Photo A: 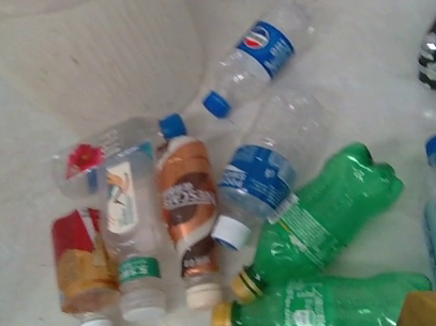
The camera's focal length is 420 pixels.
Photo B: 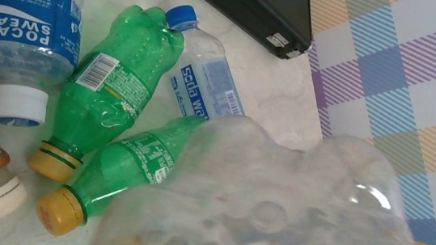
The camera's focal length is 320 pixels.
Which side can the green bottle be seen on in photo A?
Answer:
right
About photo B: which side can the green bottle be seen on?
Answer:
left
